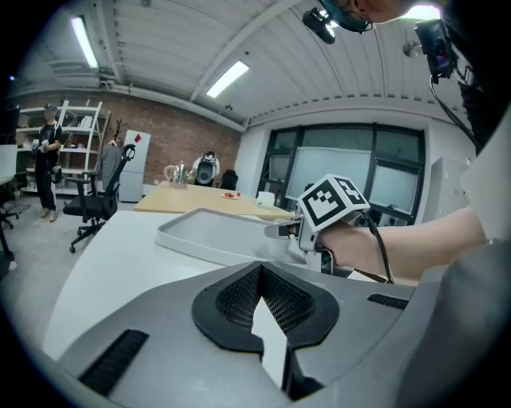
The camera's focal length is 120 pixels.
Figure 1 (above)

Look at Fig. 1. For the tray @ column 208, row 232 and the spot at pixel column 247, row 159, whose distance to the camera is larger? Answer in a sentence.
The spot at pixel column 247, row 159 is further.
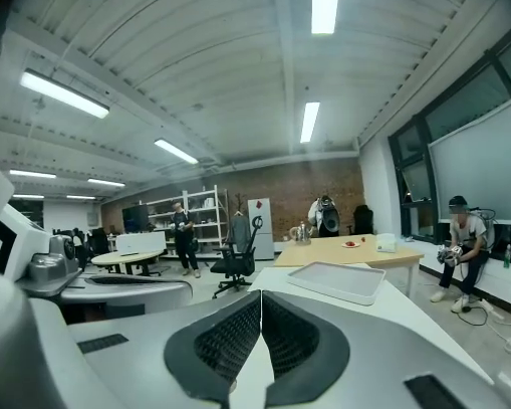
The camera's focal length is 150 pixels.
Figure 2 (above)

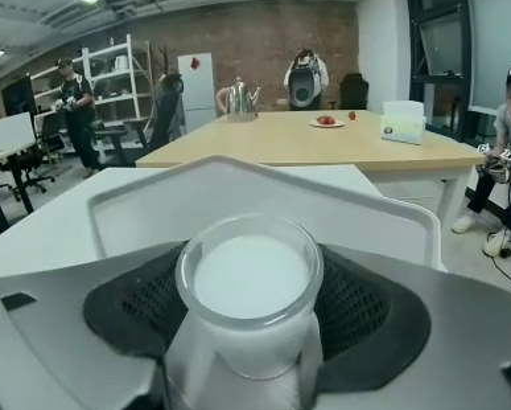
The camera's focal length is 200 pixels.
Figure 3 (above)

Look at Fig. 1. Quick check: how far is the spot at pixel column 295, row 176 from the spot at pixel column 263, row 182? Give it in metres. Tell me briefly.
About 1.1 meters.
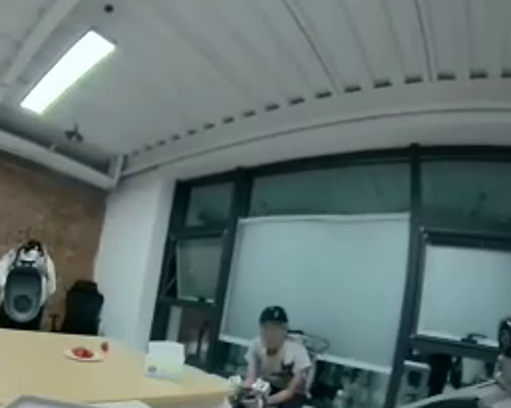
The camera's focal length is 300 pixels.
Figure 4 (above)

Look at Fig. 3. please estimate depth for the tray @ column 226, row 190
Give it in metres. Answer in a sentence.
I'd estimate 0.3 meters.
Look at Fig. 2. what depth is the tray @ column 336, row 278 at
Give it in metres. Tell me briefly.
Somewhere near 0.6 meters.
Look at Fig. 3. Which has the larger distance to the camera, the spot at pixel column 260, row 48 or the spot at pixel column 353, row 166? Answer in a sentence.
The farther one is the spot at pixel column 260, row 48.
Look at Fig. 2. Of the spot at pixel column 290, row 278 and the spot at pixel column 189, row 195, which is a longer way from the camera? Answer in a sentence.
The spot at pixel column 189, row 195 is the more distant one.
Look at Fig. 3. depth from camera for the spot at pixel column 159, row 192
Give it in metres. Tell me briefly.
Estimated at 0.3 meters.
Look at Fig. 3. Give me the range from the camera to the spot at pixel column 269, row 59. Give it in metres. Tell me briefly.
About 2.8 meters from the camera.
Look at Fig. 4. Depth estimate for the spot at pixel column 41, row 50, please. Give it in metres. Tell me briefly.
Somewhere near 2.1 meters.
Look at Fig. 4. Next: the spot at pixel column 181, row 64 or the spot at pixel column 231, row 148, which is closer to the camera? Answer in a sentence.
The spot at pixel column 181, row 64 is closer.
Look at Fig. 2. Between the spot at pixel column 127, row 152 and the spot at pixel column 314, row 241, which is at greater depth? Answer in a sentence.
The spot at pixel column 127, row 152 is the farther one.
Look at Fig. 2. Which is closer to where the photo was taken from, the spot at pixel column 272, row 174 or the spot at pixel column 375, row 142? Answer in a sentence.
The closer one is the spot at pixel column 375, row 142.
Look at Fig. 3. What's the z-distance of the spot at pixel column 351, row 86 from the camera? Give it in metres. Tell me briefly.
2.7 meters, roughly.
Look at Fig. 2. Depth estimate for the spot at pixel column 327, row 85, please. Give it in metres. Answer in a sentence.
That's 1.8 meters.
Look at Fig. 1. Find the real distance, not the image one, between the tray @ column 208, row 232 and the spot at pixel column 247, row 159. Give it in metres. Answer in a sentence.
It comes to 3.5 meters.
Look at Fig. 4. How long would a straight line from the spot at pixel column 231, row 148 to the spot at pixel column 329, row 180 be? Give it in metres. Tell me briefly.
approx 1.0 meters
